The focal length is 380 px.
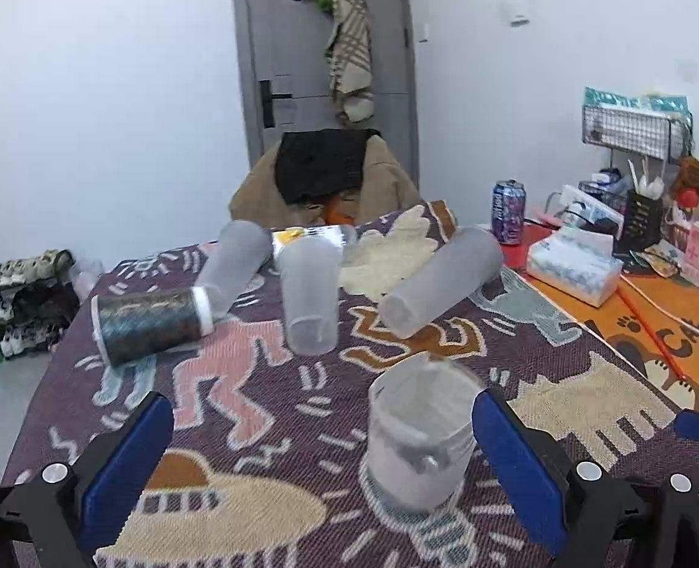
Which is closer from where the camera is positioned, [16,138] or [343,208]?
[343,208]

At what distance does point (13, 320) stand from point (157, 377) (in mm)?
1892

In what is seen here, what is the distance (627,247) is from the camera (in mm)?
653

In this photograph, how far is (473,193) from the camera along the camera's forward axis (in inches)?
62.10

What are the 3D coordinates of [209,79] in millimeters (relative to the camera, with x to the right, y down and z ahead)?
(-644, -973, 1502)

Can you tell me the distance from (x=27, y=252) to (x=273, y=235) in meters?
1.866

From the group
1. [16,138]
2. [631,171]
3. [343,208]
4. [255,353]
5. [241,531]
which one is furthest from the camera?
[16,138]

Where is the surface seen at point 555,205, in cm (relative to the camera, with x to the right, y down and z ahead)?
(53.6, -20.2, 85.8)

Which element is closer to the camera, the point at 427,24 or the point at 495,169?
the point at 495,169

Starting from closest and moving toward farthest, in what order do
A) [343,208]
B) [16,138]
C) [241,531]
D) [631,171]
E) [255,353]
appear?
1. [241,531]
2. [255,353]
3. [631,171]
4. [343,208]
5. [16,138]

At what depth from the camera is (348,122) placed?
1.725 m

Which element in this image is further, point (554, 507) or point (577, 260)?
point (577, 260)

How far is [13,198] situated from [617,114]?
2472 mm

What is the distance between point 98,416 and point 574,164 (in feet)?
4.207

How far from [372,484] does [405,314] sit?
0.642 ft

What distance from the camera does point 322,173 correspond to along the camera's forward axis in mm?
1100

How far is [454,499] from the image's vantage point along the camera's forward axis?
242 millimetres

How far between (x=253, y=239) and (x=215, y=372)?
0.237 meters

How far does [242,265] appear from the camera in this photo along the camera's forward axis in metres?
0.530

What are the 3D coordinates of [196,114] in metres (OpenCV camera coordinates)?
(-0.712, -0.812, 1.561)

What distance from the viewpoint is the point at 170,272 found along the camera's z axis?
0.573 m

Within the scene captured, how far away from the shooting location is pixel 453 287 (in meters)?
0.453

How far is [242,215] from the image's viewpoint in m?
1.170
